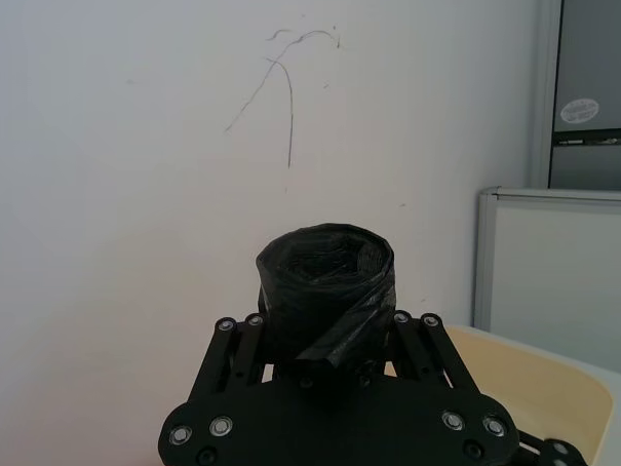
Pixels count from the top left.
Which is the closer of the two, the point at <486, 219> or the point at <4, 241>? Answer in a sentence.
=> Looking at the point at <486, 219> and the point at <4, 241>, what sits nearer the lens is the point at <4, 241>.
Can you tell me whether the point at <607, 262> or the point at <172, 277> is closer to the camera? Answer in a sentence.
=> Between the point at <607, 262> and the point at <172, 277>, the one more in the foreground is the point at <172, 277>.
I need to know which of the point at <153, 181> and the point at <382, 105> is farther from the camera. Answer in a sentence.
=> Measured from the camera, the farther of the point at <153, 181> and the point at <382, 105> is the point at <382, 105>.
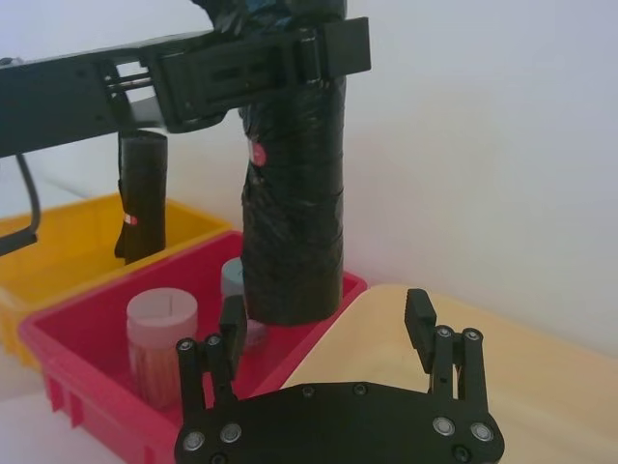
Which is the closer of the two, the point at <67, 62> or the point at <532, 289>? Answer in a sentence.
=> Looking at the point at <67, 62> and the point at <532, 289>, what sits nearer the lens is the point at <67, 62>.
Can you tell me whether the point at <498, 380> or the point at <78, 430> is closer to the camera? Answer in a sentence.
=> Between the point at <498, 380> and the point at <78, 430>, the one more in the foreground is the point at <78, 430>.
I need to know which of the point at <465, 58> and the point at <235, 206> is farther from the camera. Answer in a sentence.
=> Measured from the camera, the farther of the point at <465, 58> and the point at <235, 206> is the point at <235, 206>.
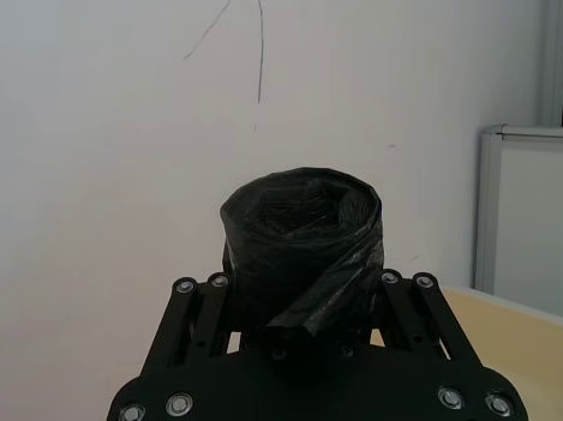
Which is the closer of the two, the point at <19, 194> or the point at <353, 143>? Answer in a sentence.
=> Looking at the point at <19, 194> and the point at <353, 143>, what sits nearer the lens is the point at <19, 194>.
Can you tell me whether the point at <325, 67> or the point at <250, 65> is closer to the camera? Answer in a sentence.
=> Between the point at <325, 67> and the point at <250, 65>, the one more in the foreground is the point at <250, 65>.
